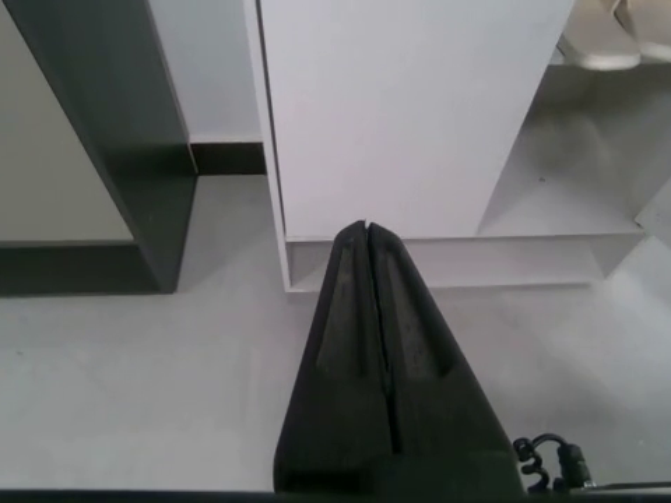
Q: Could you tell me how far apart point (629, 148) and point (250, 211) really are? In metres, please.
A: 0.60
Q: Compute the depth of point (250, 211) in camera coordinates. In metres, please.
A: 0.83
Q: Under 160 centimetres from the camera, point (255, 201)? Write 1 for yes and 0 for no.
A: 1
